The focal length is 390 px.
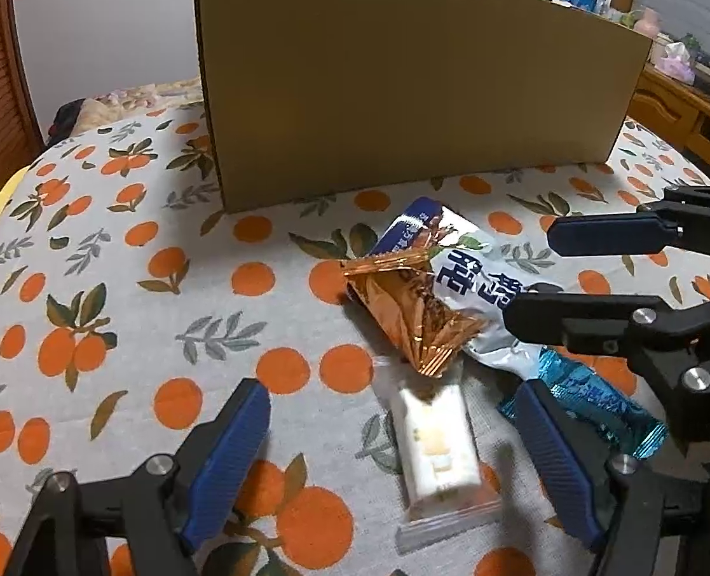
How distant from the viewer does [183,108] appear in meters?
0.31

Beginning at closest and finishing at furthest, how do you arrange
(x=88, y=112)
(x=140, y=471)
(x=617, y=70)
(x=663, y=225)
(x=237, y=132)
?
(x=140, y=471), (x=663, y=225), (x=237, y=132), (x=617, y=70), (x=88, y=112)

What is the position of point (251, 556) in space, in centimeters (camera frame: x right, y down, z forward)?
(-3.4, 8.2, 9.7)

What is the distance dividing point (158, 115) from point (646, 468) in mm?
400

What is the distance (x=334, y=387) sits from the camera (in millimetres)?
139

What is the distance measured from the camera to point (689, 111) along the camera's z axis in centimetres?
84.4

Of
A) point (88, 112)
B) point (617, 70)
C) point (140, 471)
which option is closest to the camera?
point (140, 471)

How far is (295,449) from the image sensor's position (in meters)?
0.12

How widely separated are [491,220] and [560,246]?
2.19 inches

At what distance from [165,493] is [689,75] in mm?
1744

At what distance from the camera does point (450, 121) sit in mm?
203

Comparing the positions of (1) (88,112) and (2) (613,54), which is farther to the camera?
(1) (88,112)

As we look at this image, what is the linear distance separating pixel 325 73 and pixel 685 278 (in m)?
0.24

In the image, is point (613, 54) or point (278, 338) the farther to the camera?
point (613, 54)

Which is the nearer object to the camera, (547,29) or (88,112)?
(547,29)

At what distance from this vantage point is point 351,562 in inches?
3.82

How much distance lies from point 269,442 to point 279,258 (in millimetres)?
89

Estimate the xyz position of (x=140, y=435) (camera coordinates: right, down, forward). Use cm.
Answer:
(-8.0, 5.4, 12.1)

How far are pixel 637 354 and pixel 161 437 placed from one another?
0.510 ft

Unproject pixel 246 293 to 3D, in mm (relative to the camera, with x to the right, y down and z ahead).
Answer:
(-48, 2, 168)

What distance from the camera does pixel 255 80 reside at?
153 mm

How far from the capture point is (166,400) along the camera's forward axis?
131 mm

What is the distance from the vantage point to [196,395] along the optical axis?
133 mm
